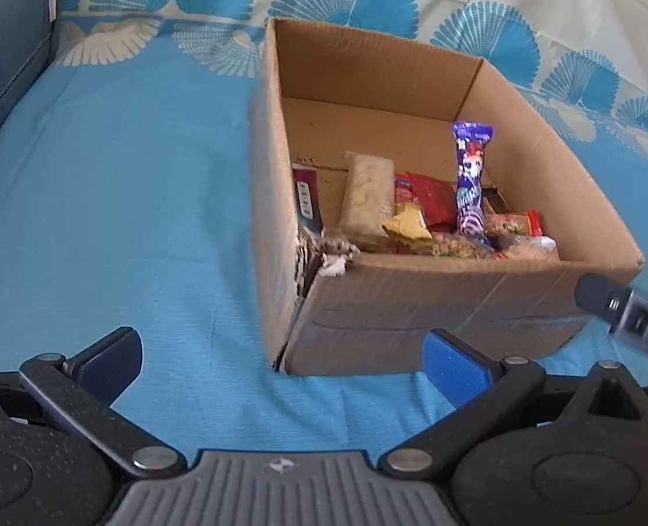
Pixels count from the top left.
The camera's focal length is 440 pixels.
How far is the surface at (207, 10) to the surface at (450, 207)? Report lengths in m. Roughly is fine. 0.50 m
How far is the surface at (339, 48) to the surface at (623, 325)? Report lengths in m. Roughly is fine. 0.42 m
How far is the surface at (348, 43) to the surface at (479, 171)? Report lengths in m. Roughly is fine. 0.22 m
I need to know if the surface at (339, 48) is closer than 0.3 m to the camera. no
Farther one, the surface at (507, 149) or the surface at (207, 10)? the surface at (207, 10)
